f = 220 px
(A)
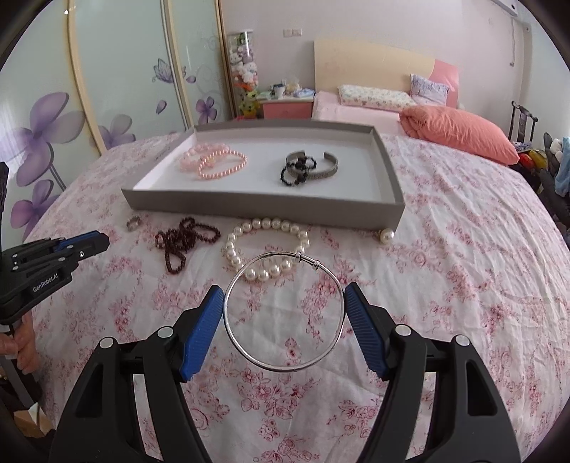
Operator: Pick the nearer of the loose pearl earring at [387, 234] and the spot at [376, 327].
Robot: spot at [376, 327]
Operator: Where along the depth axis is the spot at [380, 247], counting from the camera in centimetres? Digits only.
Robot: 18.1
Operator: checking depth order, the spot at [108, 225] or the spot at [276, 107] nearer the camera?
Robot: spot at [108, 225]
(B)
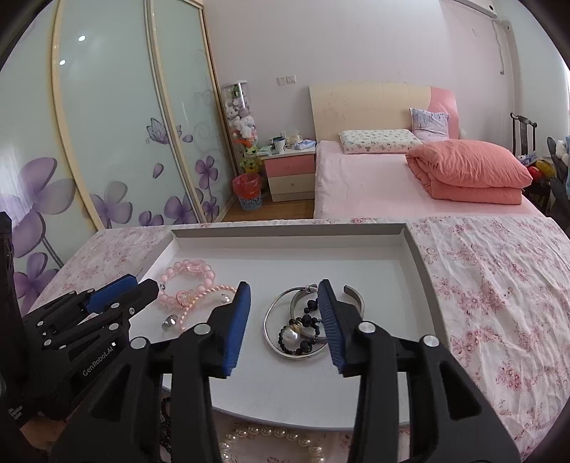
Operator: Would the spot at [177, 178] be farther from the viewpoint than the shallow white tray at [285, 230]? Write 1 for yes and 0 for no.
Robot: 1
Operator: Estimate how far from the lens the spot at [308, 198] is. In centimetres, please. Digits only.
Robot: 195.5
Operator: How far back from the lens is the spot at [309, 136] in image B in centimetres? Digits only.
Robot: 196.9
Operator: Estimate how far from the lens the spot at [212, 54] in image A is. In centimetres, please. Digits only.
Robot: 143.2
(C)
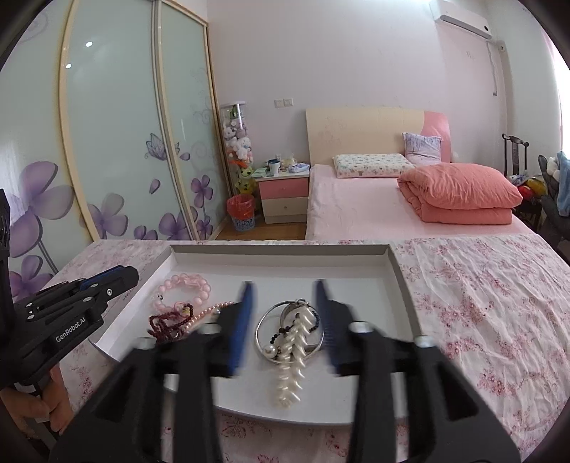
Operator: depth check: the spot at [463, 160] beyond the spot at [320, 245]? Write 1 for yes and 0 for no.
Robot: 1
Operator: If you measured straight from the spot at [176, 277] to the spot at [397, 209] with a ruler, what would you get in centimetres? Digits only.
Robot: 112.0
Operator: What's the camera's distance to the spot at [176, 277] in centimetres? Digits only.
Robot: 27.8
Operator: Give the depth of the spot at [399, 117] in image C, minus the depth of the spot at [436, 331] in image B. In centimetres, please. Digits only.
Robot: 153.9
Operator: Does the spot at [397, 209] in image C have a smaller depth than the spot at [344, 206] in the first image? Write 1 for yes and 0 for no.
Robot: 0
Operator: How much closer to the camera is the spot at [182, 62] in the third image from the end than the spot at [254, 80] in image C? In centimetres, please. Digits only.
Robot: 64.9
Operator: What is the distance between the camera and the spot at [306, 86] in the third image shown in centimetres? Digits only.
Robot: 173.2
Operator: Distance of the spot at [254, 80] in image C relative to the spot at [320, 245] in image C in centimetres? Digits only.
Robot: 211.7
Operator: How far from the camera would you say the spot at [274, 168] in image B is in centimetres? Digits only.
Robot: 184.2
